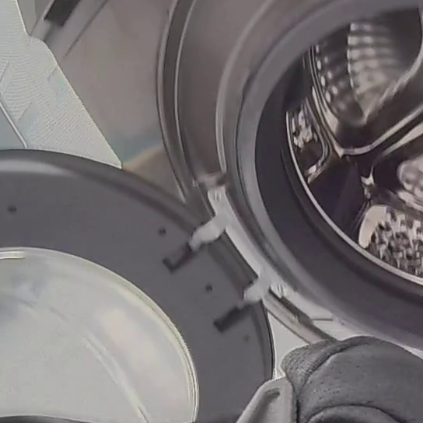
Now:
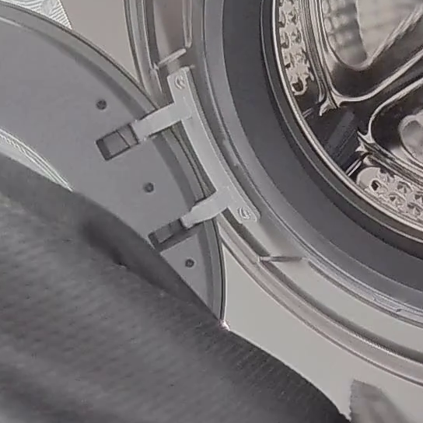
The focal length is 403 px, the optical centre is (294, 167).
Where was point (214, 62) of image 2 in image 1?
[250, 189]
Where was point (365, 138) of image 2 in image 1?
[368, 181]
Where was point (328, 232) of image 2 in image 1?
[354, 301]
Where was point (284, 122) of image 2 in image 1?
[304, 208]
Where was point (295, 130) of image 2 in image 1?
[313, 214]
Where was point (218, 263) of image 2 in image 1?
[267, 332]
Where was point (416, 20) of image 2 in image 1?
[404, 84]
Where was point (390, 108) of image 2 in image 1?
[388, 157]
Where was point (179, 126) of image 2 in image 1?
[224, 233]
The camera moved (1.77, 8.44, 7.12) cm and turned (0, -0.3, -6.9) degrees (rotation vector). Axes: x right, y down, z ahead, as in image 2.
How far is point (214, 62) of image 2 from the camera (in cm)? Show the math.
Match in image 1: (250, 189)
Lens distortion: small
With the camera's turn undone = (250, 189) rotated by (0, 0.3, 6.9) degrees = (250, 184)
Disparity in y = 184 − 62 = 122 px
Pixels from centre = 184 − 167 = 17 px
Depth = (focal length × move down − pixels from centre × move ahead) / disparity = (403 × 8.44 − 17 × 7.12) / 122 = (3401.32 − 121.04) / 122 = 3280.28 / 122 = 26.9 cm
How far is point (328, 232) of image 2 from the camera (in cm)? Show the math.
Match in image 1: (354, 301)
Lens distortion: too large to triangulate
Depth by eye ≈ 29.9 cm
